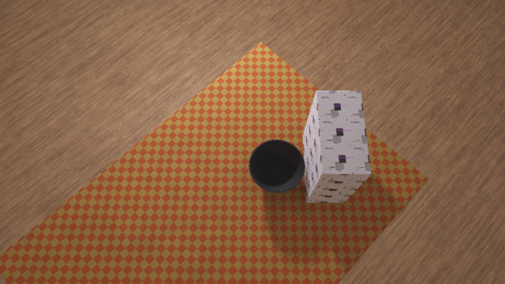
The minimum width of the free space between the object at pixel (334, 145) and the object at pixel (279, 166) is 7 millimeters.
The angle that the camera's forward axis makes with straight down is 23°.
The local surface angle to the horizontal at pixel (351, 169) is 0°.
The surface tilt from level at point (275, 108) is 0°.
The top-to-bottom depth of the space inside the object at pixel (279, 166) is 59 millimeters.
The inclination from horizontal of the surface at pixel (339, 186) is 90°.
